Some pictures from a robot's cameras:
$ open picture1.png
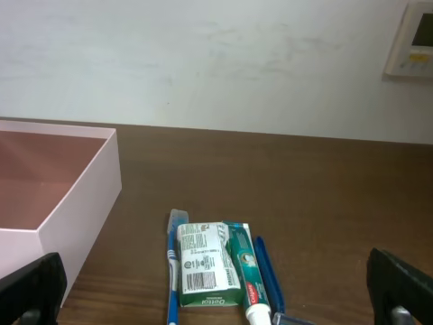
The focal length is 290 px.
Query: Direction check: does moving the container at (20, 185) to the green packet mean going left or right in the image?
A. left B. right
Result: B.
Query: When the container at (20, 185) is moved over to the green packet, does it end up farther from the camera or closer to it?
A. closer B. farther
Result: A.
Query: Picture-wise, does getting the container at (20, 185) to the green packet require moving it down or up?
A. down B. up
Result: A.
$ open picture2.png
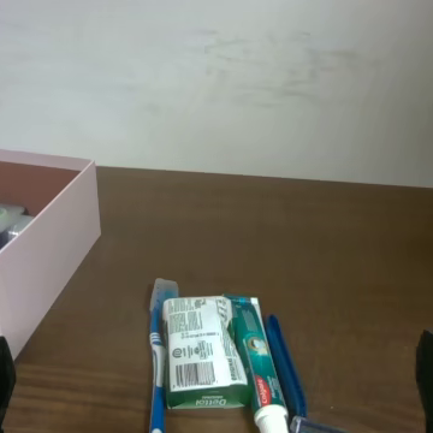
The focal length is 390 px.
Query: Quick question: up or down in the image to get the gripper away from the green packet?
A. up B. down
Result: A.
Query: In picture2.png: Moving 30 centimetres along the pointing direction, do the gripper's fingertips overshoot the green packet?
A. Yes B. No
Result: A.
